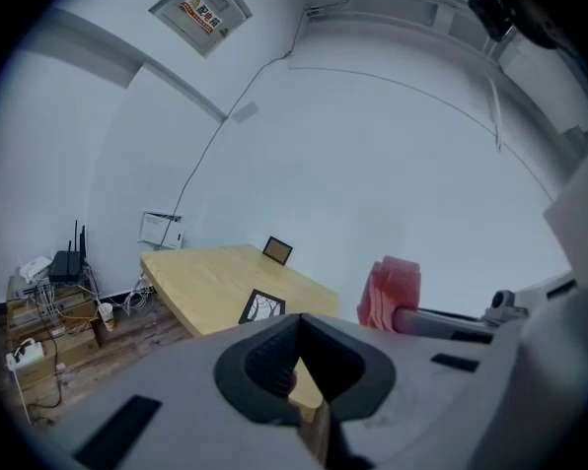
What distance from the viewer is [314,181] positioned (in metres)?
0.779

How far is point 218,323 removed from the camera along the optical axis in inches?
10.98

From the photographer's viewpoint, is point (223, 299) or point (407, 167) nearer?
point (223, 299)

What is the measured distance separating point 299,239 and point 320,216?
167 mm

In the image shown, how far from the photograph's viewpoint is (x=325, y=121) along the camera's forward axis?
768 mm

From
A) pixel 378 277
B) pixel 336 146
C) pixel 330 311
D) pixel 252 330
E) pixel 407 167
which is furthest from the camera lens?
pixel 336 146

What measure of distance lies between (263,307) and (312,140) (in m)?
0.883

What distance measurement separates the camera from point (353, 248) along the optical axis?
706 mm

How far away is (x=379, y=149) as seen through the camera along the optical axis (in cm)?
67.1

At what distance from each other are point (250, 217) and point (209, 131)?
71.7cm

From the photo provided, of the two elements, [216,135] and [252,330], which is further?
[216,135]

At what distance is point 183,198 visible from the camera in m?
0.931

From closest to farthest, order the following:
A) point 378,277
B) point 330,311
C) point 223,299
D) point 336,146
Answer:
point 378,277 → point 223,299 → point 330,311 → point 336,146

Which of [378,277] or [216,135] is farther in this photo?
[216,135]

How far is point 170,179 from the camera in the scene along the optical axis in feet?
2.565

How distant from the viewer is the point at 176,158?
754 mm

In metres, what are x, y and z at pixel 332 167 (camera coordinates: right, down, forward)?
(0.209, -0.368, 0.750)

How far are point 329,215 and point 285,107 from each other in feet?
2.695

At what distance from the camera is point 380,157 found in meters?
0.670

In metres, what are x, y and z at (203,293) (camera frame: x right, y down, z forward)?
(-0.239, 0.153, 0.344)

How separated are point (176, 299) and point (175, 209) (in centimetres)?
91.5

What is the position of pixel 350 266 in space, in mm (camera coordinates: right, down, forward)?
(283, 158, 707)

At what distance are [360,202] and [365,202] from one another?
0.025 meters
